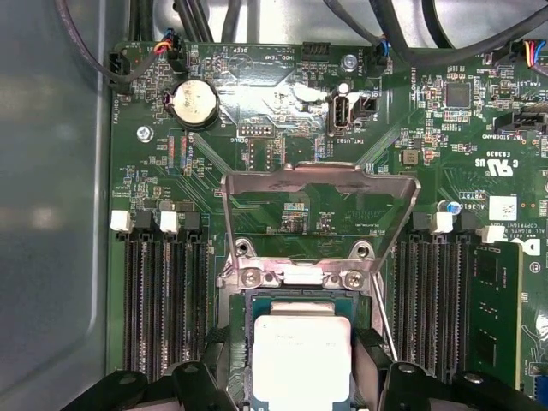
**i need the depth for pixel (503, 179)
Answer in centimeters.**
16.0 centimeters.

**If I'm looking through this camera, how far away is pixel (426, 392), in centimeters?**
8.9 centimeters.

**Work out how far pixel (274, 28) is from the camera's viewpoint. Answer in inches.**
6.8 inches.

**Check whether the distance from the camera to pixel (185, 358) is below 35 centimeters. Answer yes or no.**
Yes.

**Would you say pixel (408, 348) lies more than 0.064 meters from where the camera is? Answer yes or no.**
Yes.

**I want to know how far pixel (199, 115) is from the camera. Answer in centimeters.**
15.4 centimeters.

